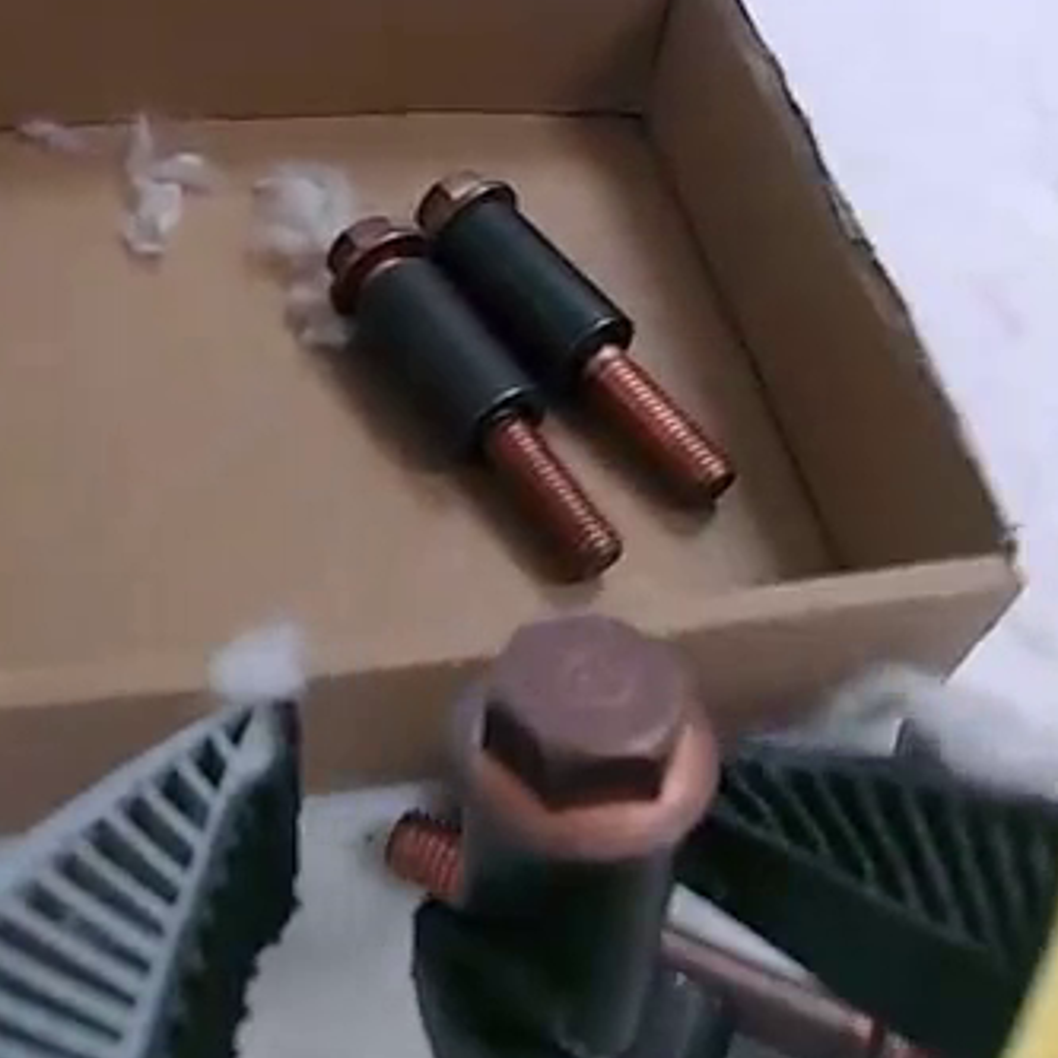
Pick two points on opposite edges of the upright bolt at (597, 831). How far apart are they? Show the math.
Real size ≈ 1.7 cm
Edge pixels: (460, 787), (672, 855)
Apparent size = √((672 - 460)² + (855 - 787)²) = 223 px
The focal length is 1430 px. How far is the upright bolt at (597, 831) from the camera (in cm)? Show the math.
Distance = focal length · real size / apparent size = 1430 · 1.7 / 223 = 10.9 cm
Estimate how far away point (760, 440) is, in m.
0.25
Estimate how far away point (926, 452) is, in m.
0.21
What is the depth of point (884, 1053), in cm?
18.3
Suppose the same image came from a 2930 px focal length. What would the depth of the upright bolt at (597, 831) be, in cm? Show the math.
Distance = focal length · real size / apparent size = 2930 · 1.7 / 223 = 22.3 cm
